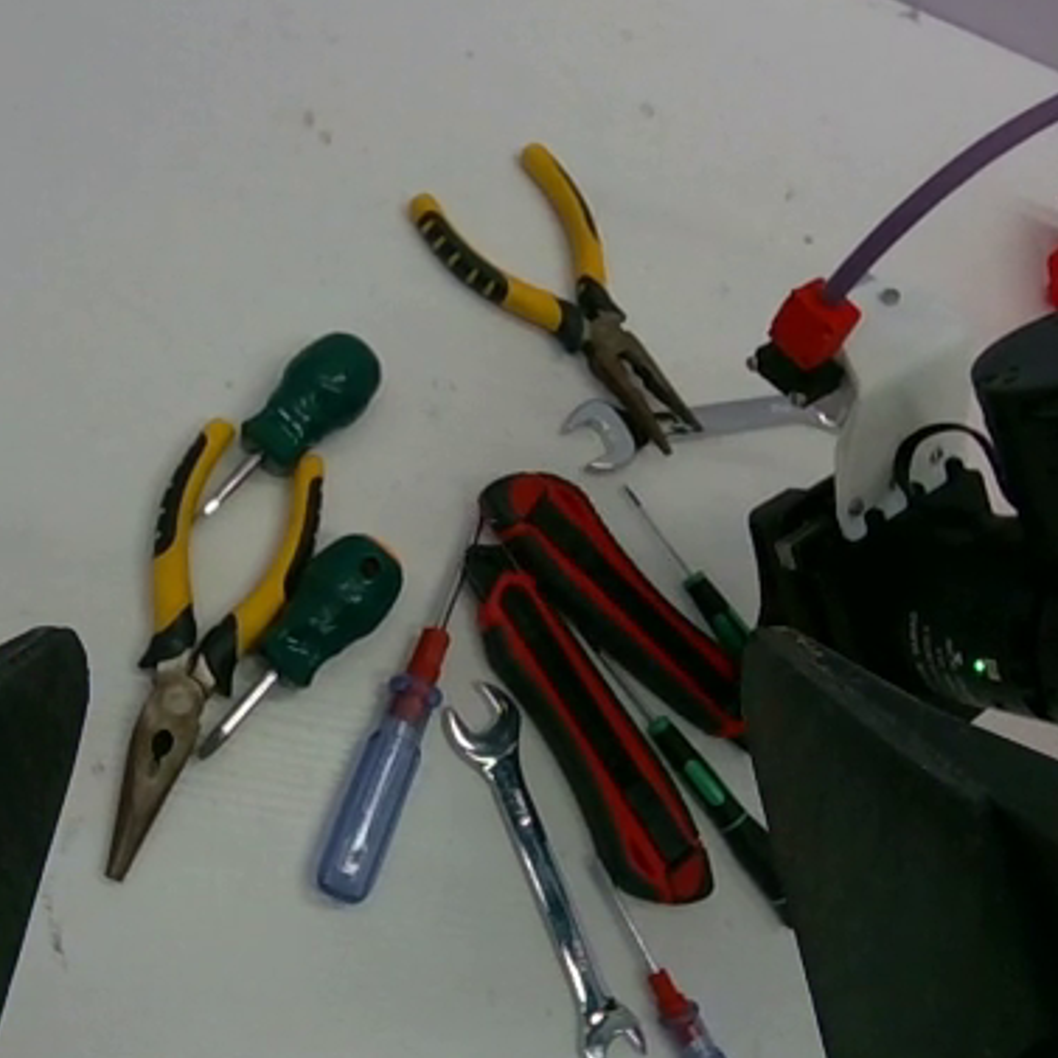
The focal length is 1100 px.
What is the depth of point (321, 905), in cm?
37.5
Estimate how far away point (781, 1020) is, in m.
0.42
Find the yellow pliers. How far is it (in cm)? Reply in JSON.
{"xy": [587, 324], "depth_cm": 48.1}
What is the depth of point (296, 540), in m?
0.40
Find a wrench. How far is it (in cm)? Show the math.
Position in the image: (492, 750)
Endpoints: (484, 727), (615, 1038)
Apparent size = sqrt((615 - 484)^2 + (1038 - 727)^2) = 337 px
Actual size: about 12.0 cm
Depth = focal length * actual size / apparent size = 1100 * 12.0 / 337 = 39.2 cm
